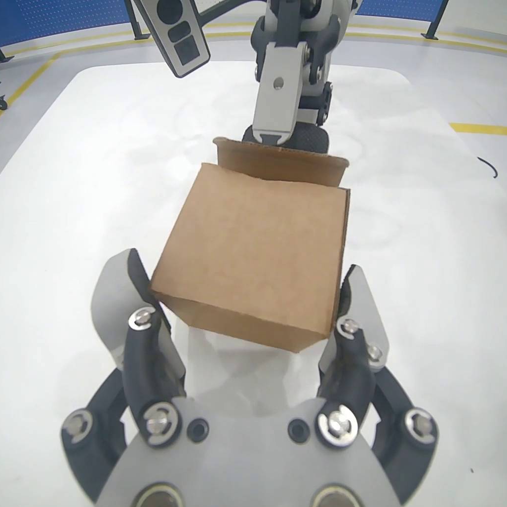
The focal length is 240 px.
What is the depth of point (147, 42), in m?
2.100
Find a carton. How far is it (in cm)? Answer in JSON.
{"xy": [256, 256], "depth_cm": 10.4}
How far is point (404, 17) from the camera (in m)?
2.226
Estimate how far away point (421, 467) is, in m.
0.057
